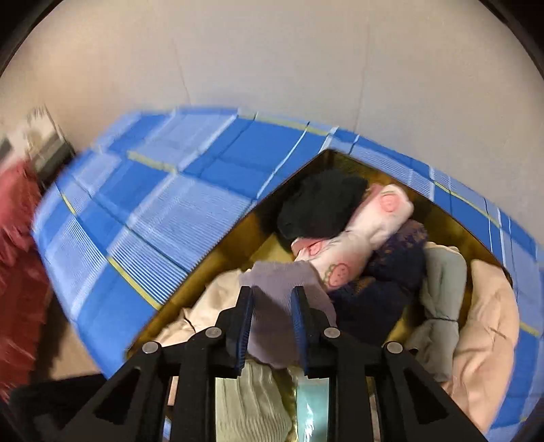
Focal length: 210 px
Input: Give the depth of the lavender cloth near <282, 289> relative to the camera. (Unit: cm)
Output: 12.8
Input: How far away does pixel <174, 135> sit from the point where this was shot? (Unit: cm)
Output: 34.6
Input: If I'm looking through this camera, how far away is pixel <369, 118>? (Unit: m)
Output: 0.294
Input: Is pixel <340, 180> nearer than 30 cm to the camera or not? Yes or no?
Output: yes
